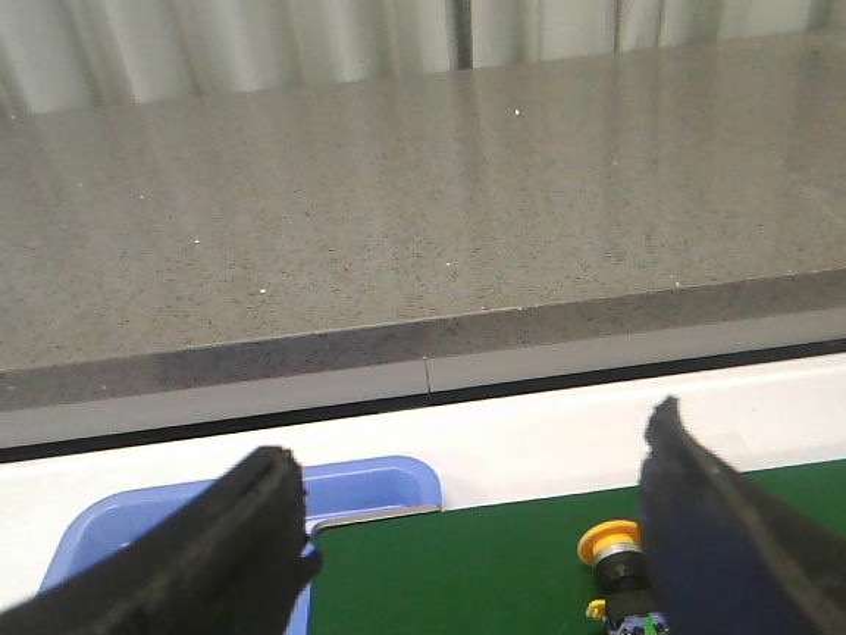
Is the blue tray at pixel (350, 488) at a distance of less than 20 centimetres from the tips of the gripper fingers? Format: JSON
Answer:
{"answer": false}
